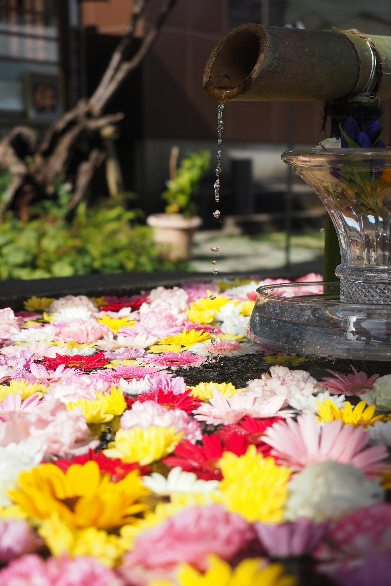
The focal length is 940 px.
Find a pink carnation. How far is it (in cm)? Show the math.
Pixel: (190, 539)
Endpoints: (124, 556), (248, 524)
Size in pixels = √((248 − 124)² + (556 − 524)²) = 128 px
Physical size ≈ 8.0 cm
Distance from the camera = focal length × physical size ÷ size in pixels = 940 × 8.0 ÷ 128 = 58.8 cm
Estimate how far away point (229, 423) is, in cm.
79.8
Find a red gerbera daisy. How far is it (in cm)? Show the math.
Pixel: (104, 464)
Endpoints: (55, 460), (148, 470)
Size in pixels = √((148 − 55)² + (470 − 460)²) = 94 px
Physical size ≈ 7.1 cm
Distance from the camera = focal length × physical size ÷ size in pixels = 940 × 7.1 ÷ 94 = 71.0 cm
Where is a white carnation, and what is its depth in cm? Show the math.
Pixel: (330, 491)
Endpoints: (288, 497), (378, 484)
Size in pixels = √((378 − 288)² + (497 − 484)²) = 91 px
Physical size ≈ 6.2 cm
Distance from the camera = focal length × physical size ÷ size in pixels = 940 × 6.2 ÷ 91 = 64.0 cm
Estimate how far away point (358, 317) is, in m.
0.96
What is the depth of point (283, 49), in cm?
96.0
